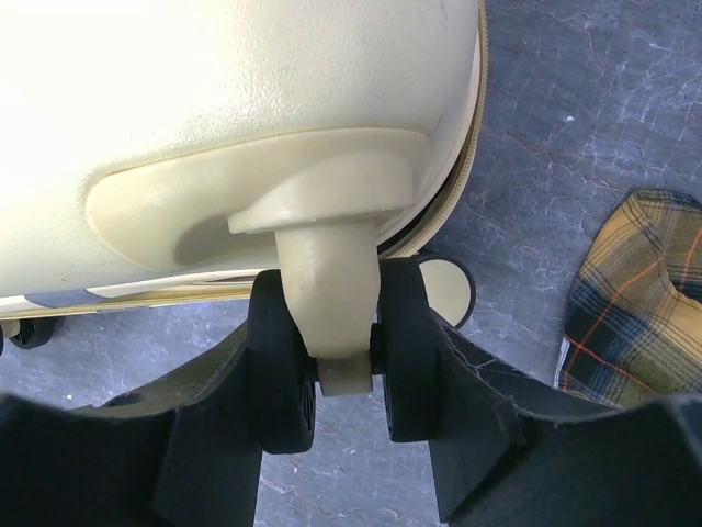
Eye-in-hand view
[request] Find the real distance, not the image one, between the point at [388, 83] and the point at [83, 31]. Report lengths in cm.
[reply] 5.2cm
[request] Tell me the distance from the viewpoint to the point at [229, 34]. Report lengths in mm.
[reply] 71mm
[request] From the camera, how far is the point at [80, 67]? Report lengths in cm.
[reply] 7.2cm
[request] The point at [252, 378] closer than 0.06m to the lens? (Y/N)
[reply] N
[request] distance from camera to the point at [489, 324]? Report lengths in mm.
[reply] 313mm
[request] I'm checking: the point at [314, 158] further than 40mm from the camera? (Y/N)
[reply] Y
